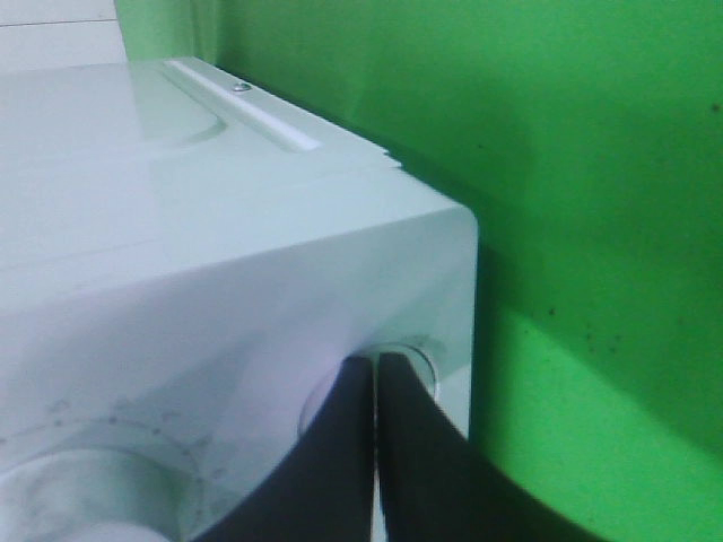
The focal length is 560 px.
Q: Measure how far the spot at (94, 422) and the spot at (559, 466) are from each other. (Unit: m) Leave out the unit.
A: 0.105
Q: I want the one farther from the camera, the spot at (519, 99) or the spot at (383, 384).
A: spot at (519, 99)
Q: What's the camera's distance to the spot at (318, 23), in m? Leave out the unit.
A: 0.212
